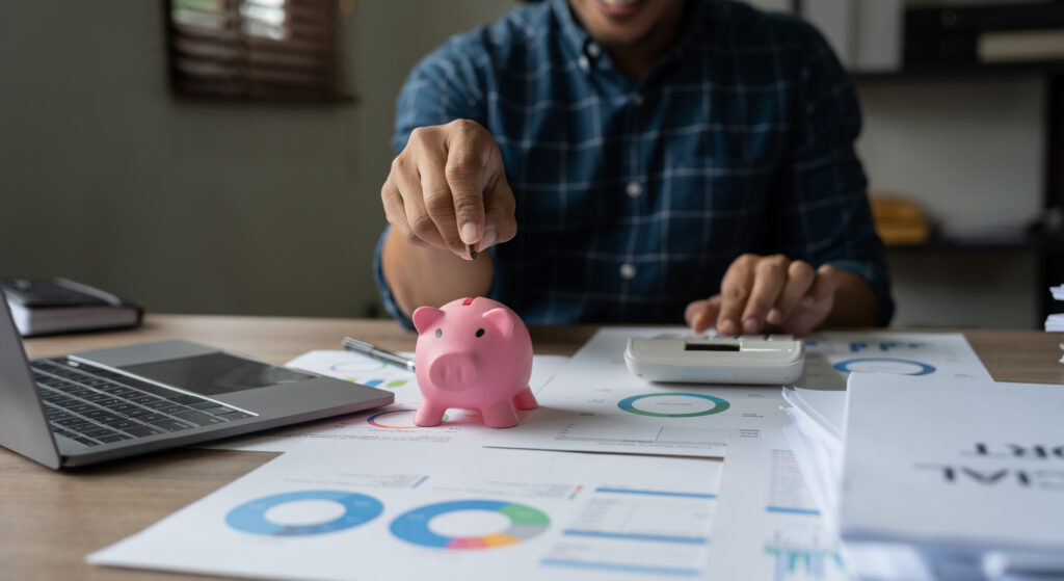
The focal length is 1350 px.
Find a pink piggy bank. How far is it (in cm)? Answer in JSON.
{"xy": [473, 362], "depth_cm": 73.6}
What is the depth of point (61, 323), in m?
1.102
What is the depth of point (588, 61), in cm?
132.3
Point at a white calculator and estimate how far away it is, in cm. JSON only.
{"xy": [716, 359], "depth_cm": 84.6}
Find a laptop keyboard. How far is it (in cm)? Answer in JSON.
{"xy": [117, 403], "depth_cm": 78.9}
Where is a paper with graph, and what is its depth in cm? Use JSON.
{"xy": [443, 520], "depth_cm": 62.6}
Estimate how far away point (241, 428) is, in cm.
74.3
